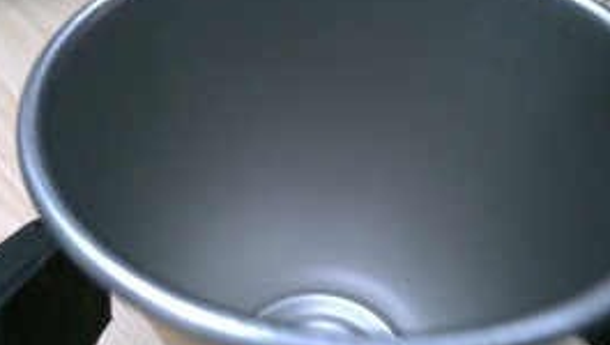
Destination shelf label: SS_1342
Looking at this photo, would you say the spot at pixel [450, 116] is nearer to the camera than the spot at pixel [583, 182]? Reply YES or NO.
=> NO
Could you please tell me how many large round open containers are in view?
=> There is one large round open container in view.
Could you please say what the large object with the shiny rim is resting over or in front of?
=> It is in front of a light, wood-look surface.
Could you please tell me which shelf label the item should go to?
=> The item should go to the shelf labelled SS_1342.
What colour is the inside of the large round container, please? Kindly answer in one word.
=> Grey
